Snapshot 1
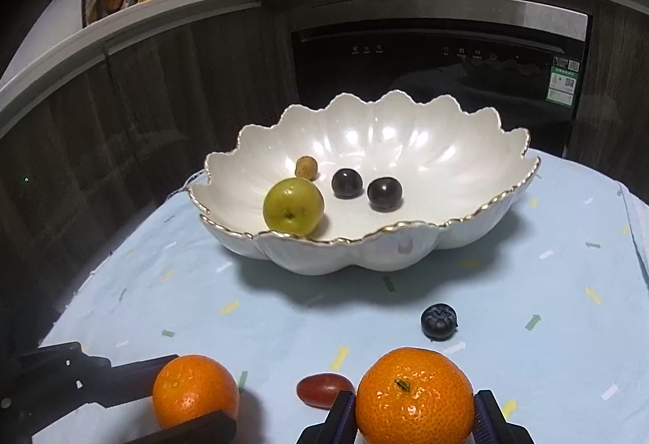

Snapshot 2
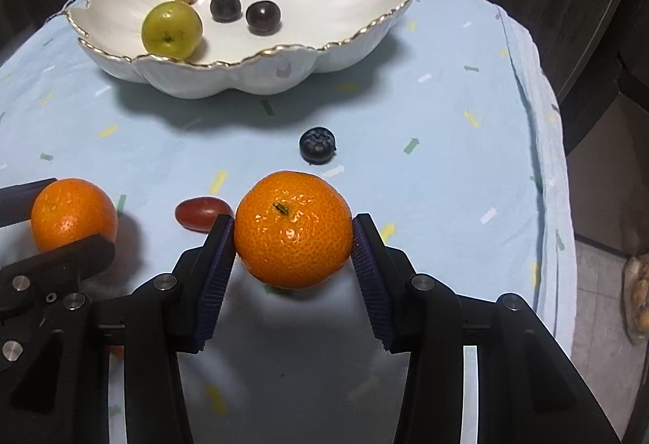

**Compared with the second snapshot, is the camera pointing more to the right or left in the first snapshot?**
left

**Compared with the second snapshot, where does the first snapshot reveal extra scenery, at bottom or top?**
top

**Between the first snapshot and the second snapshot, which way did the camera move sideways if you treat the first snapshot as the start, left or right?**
right

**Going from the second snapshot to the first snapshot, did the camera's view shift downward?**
no

